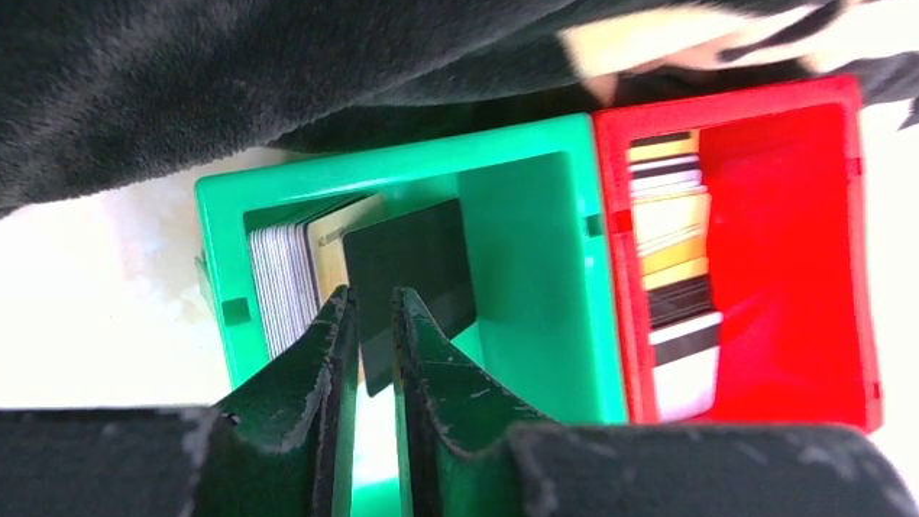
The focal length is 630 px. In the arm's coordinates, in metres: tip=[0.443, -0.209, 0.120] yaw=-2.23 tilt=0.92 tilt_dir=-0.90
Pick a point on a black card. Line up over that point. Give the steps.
Black card: at (408, 251)
Going straight down, the gripper lands at: (297, 276)
Error right in the picture: about 0.036 m
Error up in the picture: about 0.010 m
Picture right, in the arm's axes = (cos(yaw), sin(yaw)) = (cos(-2.23), sin(-2.23)) = (-0.612, -0.790)
Picture up, in the arm's axes = (-sin(yaw), cos(yaw)) = (0.790, -0.612)
Move = error right * picture right + error up * picture up = 0.036 * (-0.612, -0.790) + 0.010 * (0.790, -0.612) = (-0.014, -0.035) m
Goal = tip + move = (0.443, -0.209) + (-0.014, -0.035) = (0.429, -0.244) m
Distance to move = sqrt((-0.014)^2 + (-0.035)^2) = 0.038 m
Lined up already (within 0.02 m)? 0.038 >= 0.02, so no
